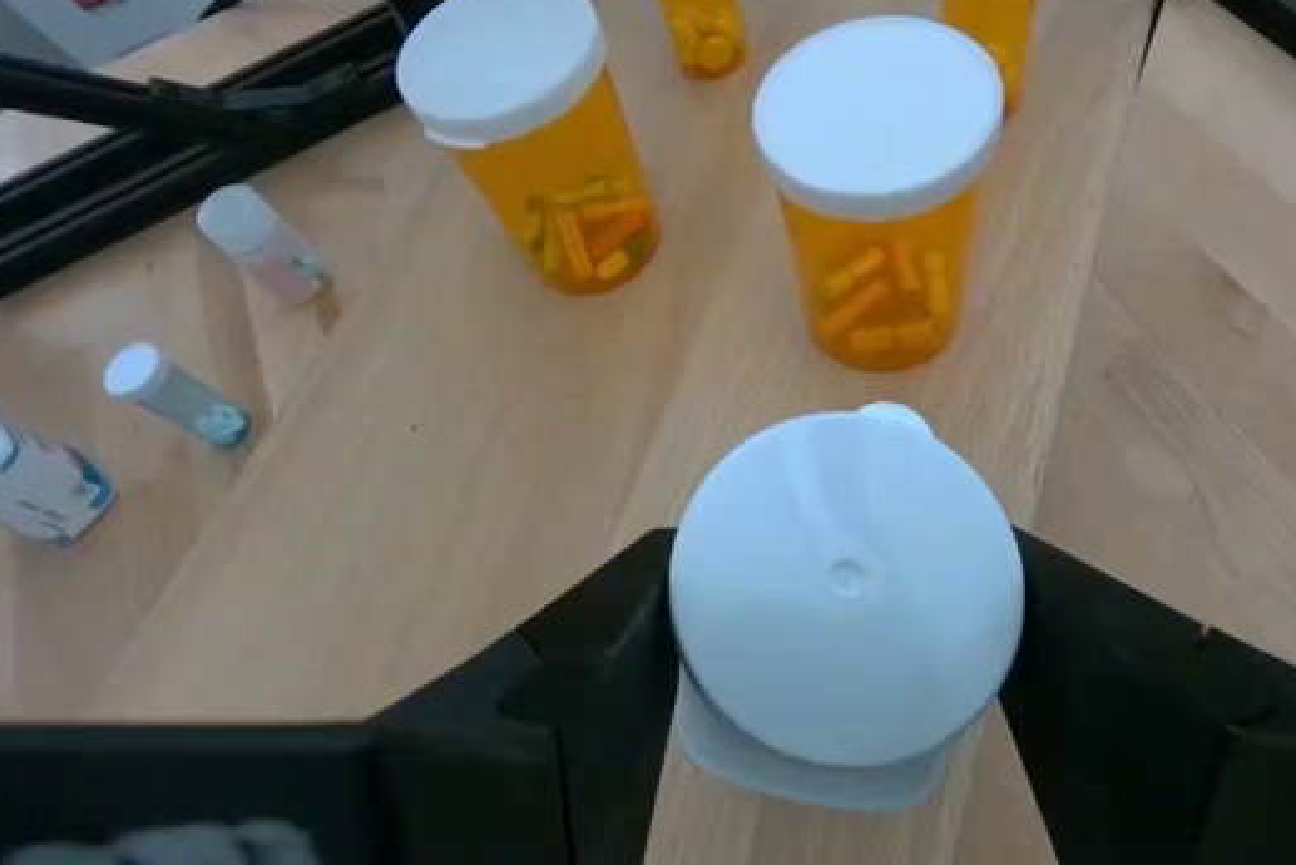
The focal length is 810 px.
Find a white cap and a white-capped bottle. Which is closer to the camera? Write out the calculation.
White cap: at (876, 121), depth ~ 14.2 cm
White-capped bottle: at (23, 480), depth ~ 35.9 cm
Compare the depths: 14.2 < 35.9
Answer: white cap
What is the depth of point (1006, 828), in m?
0.27
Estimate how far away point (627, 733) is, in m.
0.08
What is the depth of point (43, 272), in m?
0.48
